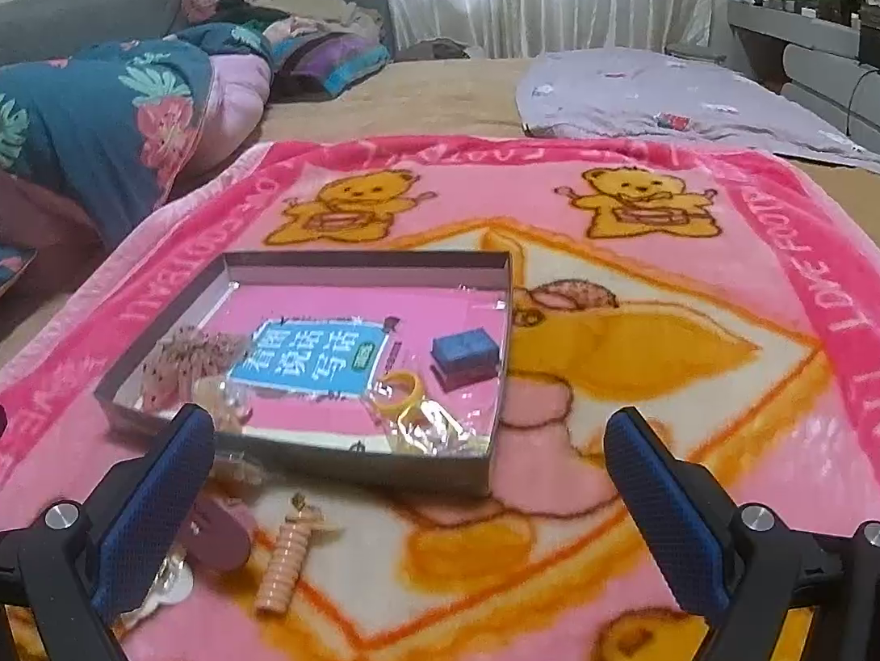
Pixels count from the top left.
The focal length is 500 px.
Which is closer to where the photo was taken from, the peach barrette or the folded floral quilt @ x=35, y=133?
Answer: That's the peach barrette.
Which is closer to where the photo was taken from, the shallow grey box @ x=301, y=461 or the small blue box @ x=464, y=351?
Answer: That's the shallow grey box.
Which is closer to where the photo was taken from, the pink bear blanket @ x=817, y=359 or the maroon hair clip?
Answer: That's the maroon hair clip.
